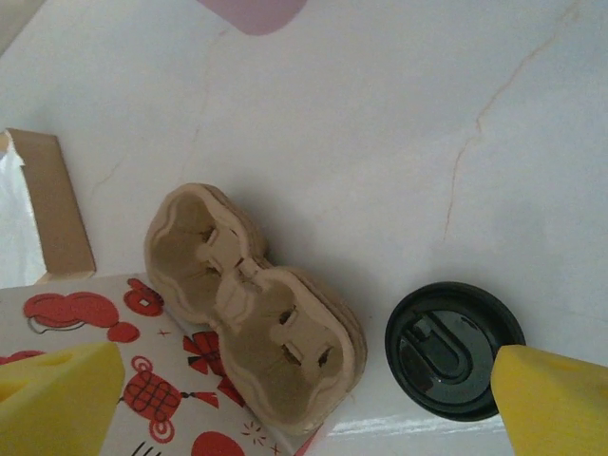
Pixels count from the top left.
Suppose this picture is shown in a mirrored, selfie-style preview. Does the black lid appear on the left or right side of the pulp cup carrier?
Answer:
left
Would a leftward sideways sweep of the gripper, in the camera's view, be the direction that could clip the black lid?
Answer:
no
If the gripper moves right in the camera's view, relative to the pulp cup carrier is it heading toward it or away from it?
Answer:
away from it
